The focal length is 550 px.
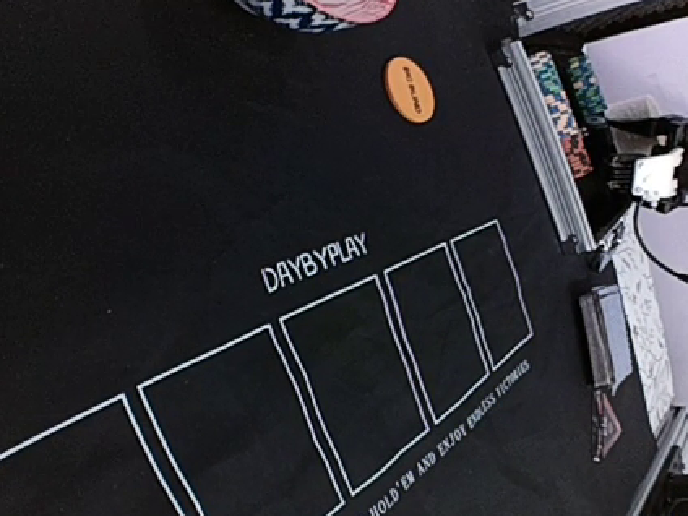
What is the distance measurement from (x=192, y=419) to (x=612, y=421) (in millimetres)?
447

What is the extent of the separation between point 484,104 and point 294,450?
12.80 inches

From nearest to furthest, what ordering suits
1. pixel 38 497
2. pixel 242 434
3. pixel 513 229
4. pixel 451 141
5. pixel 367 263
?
pixel 38 497, pixel 242 434, pixel 367 263, pixel 451 141, pixel 513 229

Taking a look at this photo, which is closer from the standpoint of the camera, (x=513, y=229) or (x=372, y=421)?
(x=372, y=421)

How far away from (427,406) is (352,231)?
4.32 inches

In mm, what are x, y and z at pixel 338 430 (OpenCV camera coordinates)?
(-4, 84, 261)

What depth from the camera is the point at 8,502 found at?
15.0 centimetres

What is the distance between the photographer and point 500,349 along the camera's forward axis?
1.241 feet

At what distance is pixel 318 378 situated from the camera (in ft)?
0.85

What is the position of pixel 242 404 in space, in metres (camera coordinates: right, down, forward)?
(-0.044, 0.062, 0.228)

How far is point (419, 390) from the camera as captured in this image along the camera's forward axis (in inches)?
12.15

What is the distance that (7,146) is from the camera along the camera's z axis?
17.8 centimetres

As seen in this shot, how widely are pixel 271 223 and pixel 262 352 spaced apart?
62 millimetres

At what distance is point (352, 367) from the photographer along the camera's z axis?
0.28m

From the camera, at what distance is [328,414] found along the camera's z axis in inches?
10.21

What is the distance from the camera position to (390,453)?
0.921ft

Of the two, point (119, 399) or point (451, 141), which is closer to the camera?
point (119, 399)

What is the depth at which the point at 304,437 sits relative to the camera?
0.807 ft

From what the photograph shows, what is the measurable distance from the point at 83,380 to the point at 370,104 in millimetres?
232

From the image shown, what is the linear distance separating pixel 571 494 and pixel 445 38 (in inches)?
15.63

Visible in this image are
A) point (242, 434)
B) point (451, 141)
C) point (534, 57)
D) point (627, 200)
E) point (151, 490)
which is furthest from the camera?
point (627, 200)

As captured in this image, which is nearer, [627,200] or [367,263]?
[367,263]

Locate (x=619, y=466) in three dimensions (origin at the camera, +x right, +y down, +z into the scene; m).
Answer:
(0.285, 0.217, 0.499)
